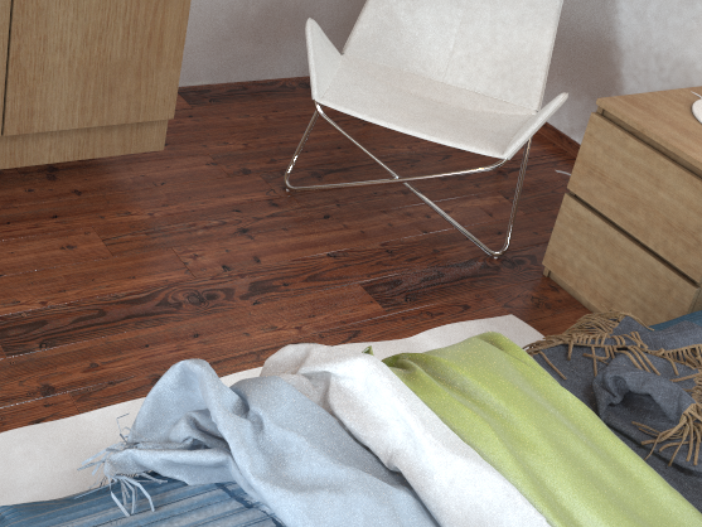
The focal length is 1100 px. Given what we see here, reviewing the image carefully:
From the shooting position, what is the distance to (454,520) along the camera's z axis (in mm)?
1599

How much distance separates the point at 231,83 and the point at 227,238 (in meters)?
0.93

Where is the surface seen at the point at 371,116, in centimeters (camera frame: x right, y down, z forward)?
(5, -37, 275)

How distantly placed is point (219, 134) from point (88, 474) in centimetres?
145

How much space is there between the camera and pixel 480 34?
313 cm

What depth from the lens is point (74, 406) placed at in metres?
2.15

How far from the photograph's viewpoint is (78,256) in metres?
2.55

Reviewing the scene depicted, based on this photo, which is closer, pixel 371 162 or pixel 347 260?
pixel 347 260

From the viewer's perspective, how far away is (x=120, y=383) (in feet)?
7.31

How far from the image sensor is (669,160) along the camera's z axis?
2.50m

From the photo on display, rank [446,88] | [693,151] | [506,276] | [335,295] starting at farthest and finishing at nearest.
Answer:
1. [446,88]
2. [506,276]
3. [335,295]
4. [693,151]

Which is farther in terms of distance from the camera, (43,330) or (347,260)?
(347,260)

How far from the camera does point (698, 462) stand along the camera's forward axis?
1.81 m

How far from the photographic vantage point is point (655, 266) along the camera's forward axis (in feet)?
8.50

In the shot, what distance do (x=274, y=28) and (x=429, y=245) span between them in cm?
102

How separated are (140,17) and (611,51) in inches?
61.6

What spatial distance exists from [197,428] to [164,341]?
0.70 m

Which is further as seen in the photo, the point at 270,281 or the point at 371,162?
the point at 371,162

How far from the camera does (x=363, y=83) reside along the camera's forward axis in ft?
9.78

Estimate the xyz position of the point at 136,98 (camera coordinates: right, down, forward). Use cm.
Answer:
(-52, -40, 263)

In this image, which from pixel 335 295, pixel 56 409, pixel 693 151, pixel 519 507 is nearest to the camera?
pixel 519 507

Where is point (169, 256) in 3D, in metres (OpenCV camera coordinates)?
(-0.43, -0.02, 2.63)

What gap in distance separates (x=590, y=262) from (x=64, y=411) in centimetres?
132
